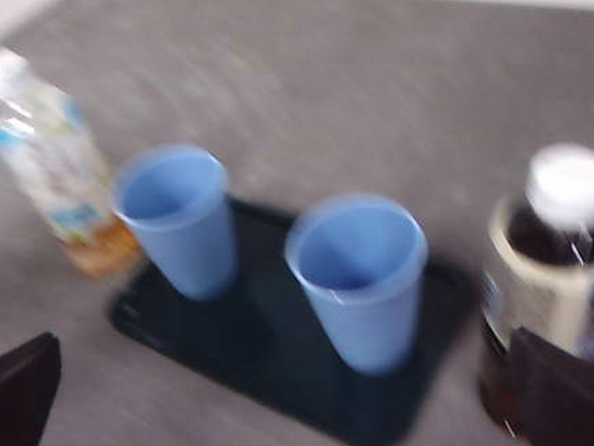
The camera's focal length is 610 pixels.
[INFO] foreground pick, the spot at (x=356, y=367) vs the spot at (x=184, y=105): spot at (x=356, y=367)
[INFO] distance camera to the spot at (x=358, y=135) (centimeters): 61.1
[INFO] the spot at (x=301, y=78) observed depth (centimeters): 69.4
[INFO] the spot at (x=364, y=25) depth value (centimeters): 74.3
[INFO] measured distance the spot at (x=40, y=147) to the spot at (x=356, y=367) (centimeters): 27.7
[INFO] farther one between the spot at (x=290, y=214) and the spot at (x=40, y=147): spot at (x=290, y=214)
